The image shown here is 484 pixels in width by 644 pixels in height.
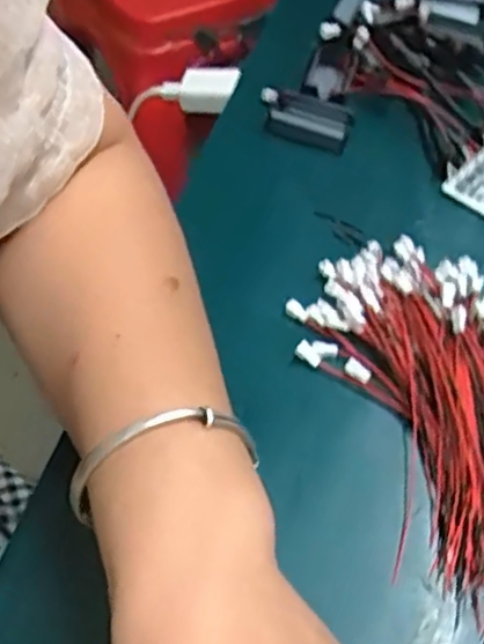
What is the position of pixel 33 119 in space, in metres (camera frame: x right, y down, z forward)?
(-0.071, -0.067, 0.266)

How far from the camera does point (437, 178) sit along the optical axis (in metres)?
0.475

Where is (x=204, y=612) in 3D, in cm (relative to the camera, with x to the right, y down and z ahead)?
(-1.0, 8.2, 20.0)

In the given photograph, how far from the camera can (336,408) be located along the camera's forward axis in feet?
1.191

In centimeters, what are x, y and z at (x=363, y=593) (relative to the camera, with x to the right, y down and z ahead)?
(5.2, 11.6, 30.1)

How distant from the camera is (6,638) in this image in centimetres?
27.5

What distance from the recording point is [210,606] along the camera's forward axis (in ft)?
0.662

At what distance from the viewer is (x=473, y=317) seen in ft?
1.264

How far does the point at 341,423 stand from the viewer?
359 millimetres

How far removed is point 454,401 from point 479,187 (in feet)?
0.591

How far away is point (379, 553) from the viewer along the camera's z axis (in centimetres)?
31.3

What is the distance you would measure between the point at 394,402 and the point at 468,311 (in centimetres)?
6.6

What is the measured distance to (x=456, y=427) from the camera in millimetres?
334

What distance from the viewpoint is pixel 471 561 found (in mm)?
302
